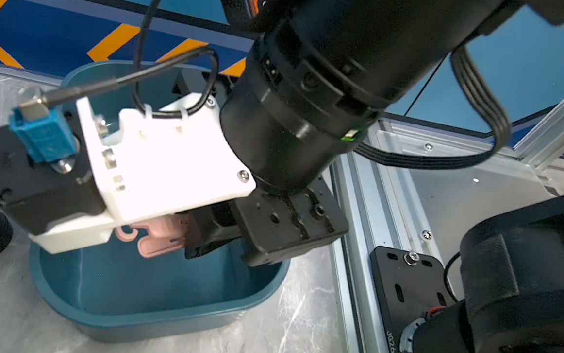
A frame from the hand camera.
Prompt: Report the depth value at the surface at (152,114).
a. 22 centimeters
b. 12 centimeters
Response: b

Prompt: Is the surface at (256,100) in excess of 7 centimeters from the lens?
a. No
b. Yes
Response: b

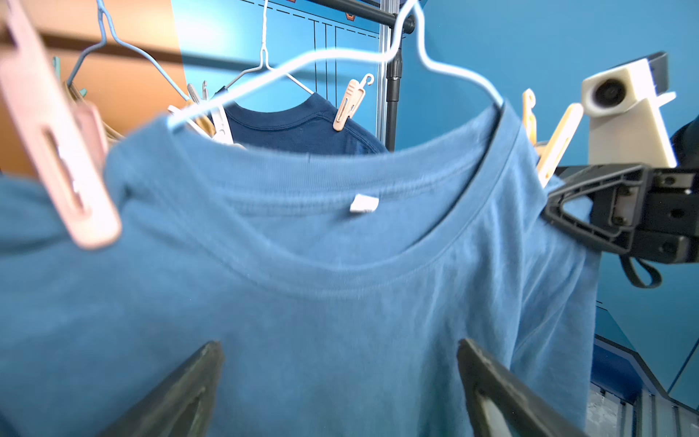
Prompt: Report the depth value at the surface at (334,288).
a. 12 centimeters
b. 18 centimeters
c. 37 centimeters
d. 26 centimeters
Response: a

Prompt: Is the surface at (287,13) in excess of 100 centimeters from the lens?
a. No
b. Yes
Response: a

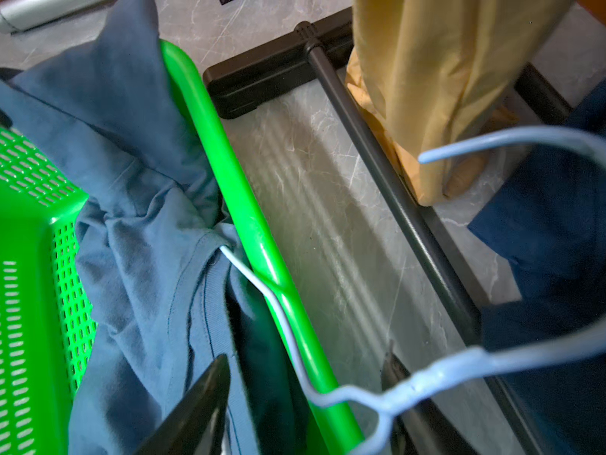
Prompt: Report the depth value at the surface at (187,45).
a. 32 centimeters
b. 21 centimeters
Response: a

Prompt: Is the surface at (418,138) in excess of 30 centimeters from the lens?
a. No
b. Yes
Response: a

